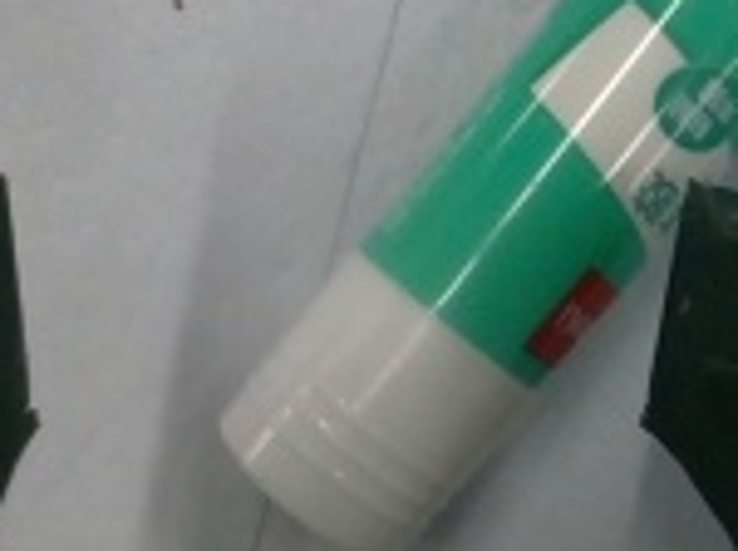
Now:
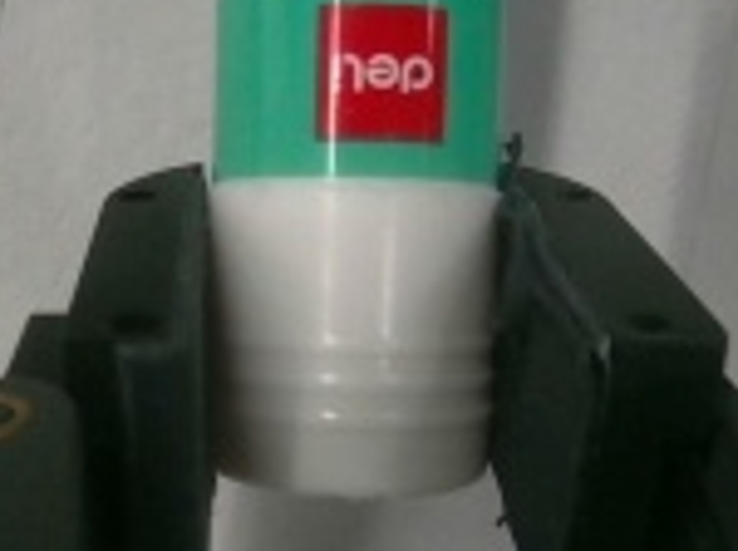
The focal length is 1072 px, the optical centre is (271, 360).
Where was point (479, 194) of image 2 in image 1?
moved
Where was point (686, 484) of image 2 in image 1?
on the gripper
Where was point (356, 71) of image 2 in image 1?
moved
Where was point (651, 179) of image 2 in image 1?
out of view
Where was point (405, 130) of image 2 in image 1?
moved
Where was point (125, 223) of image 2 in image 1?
on the gripper
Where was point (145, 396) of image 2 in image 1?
on the gripper
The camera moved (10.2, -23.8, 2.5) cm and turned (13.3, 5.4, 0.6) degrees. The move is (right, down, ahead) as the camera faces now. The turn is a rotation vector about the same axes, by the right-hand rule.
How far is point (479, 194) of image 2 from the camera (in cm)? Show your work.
Match in image 1: it moved, so can't triangulate
Estimated depth ≈ 8.2 cm
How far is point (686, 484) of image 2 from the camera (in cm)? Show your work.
Match in image 1: it moves with the camera, so can't triangulate
Estimated depth ≈ 7.4 cm
